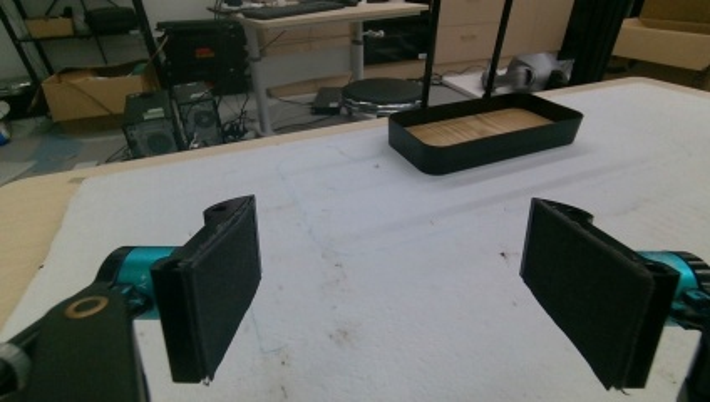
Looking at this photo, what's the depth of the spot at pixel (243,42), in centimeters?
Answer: Roughly 249.6 cm.
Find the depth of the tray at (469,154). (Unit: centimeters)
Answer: Roughly 35.7 cm from the viewpoint.
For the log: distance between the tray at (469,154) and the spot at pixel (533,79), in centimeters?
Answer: They're about 260.0 cm apart.
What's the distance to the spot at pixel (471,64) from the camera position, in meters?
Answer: 3.094 m or so.
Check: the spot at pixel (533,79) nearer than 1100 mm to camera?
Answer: No
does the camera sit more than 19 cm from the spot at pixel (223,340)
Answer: No
